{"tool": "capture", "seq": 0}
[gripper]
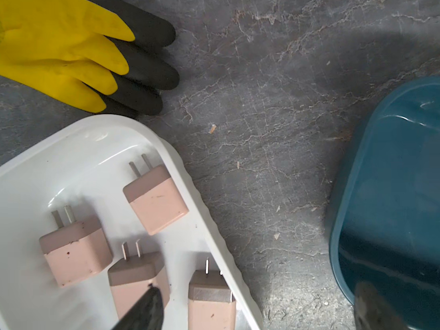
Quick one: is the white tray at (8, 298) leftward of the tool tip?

yes

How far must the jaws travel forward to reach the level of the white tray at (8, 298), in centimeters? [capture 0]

7.1 centimetres

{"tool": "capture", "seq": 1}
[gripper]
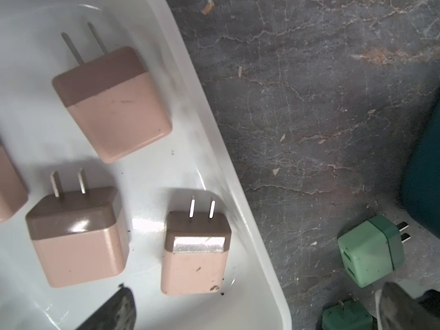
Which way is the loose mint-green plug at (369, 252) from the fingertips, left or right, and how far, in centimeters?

right by 9.7 centimetres

